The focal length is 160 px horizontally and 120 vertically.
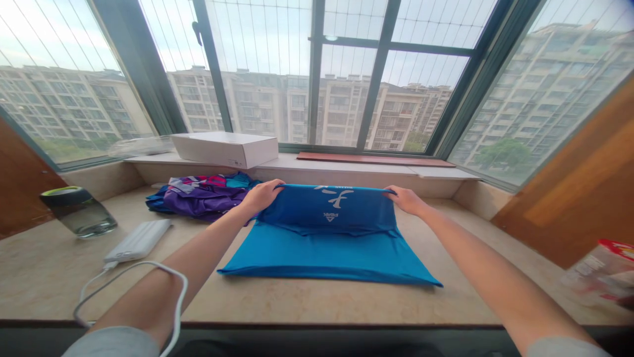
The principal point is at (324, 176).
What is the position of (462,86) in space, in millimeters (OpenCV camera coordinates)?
(680, -588, 775)

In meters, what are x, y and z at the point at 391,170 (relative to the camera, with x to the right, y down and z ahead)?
(0.298, -0.031, 0.703)

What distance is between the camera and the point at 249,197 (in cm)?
38.4

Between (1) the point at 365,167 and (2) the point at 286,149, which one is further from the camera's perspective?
(2) the point at 286,149

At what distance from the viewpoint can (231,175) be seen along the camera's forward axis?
651mm

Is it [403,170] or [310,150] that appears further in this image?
[310,150]

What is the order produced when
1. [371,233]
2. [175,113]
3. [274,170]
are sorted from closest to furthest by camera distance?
[371,233], [274,170], [175,113]

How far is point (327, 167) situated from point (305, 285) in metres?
0.52

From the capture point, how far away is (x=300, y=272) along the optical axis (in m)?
0.36

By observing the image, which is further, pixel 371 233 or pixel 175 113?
pixel 175 113

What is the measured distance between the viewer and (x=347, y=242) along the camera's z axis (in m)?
0.47

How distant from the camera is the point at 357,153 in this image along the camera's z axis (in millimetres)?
919

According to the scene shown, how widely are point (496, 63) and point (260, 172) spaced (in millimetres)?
1213

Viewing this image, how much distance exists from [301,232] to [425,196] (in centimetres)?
64.0

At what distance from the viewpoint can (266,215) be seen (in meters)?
0.52

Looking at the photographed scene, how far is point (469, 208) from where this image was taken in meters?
0.73

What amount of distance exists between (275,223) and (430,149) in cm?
103.0

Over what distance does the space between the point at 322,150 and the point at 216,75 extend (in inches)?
25.35

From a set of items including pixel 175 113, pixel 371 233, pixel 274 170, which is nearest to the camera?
pixel 371 233

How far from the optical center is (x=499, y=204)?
0.61 metres

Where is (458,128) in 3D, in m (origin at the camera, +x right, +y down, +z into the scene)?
(0.726, -0.336, 0.850)

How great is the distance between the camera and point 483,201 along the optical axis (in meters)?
0.67

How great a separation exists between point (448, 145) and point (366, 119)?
527mm
